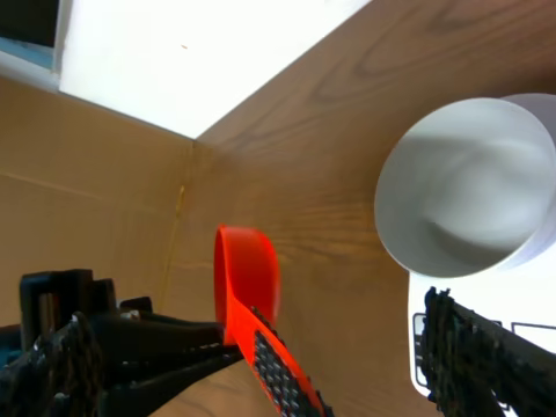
**Question:** What is the Euclidean distance from the gripper fingertips to the white scale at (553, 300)?
**Answer:** 23.1 cm

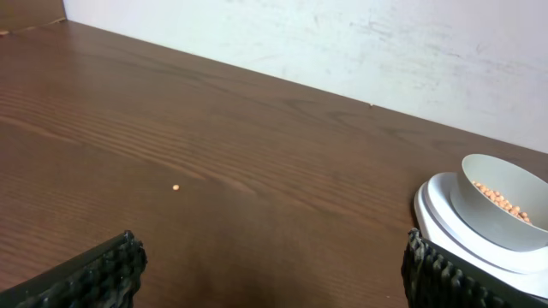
**Question:** What is the Euclidean distance from the gripper fingertips to the white scale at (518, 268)?
**Answer:** 31.8 cm

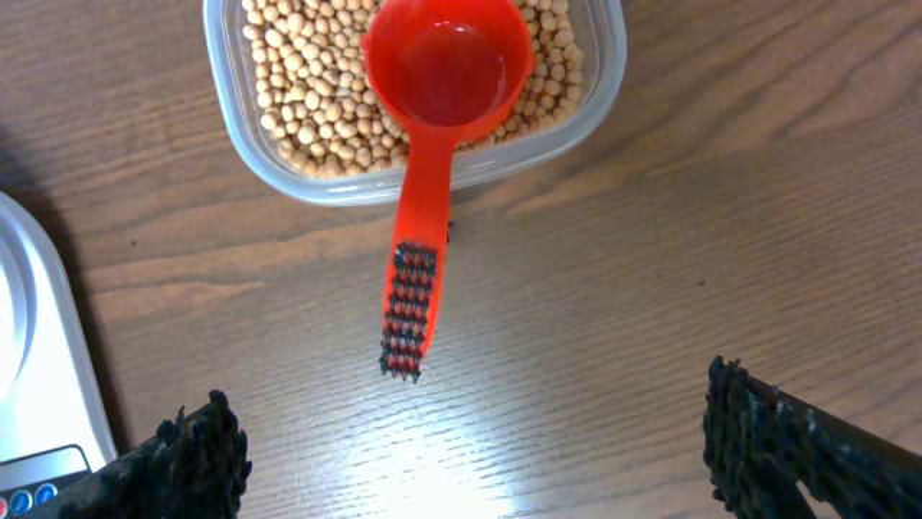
**Question:** What is the Euclidean distance from the gripper fingertips to the scoop?
**Answer:** 16.4 cm

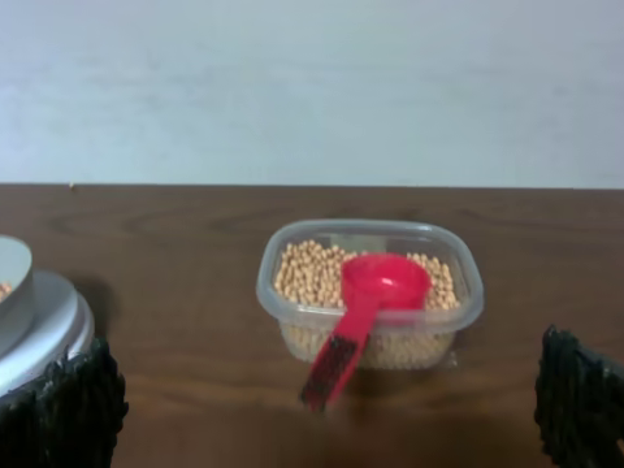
**Question:** What is the Euclidean distance from the gripper fingertips to the red scoop?
**Answer:** 24.0 cm

